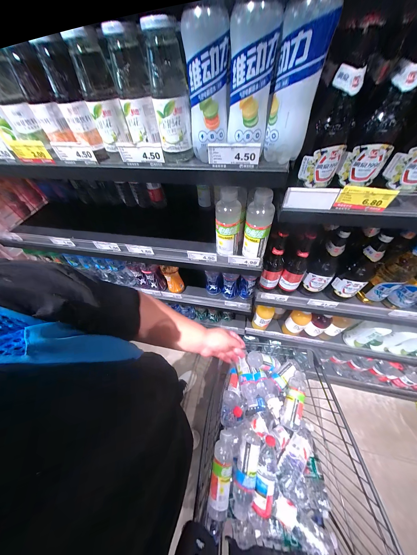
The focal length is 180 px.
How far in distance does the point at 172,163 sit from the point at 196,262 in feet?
0.922

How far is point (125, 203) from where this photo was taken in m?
0.825

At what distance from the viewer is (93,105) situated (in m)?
0.306

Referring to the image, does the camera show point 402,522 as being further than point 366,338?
Yes

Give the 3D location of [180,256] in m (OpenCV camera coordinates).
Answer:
(-0.090, -0.069, 0.584)

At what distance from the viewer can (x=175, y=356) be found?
141.4cm

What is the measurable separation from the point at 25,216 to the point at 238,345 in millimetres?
1080

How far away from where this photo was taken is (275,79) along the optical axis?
10.03 inches

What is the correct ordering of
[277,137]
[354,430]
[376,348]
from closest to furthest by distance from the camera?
[277,137] < [376,348] < [354,430]

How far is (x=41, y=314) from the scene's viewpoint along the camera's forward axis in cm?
20.5

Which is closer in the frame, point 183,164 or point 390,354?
point 183,164

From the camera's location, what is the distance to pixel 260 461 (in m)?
0.611

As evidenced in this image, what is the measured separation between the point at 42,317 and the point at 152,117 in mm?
365

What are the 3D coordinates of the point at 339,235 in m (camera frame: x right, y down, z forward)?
(0.350, -0.111, 0.475)

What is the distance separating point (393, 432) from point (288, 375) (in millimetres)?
1034

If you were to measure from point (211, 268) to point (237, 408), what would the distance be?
22.99 inches

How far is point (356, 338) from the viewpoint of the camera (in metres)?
0.839

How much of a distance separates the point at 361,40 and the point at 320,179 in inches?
6.25

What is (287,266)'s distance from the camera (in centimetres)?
56.4

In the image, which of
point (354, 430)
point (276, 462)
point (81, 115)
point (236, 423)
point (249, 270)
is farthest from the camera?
point (354, 430)

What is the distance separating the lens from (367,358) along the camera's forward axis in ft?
3.068

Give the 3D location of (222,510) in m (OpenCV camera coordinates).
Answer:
(0.042, 0.712, 0.545)

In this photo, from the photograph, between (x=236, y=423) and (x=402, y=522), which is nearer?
(x=236, y=423)
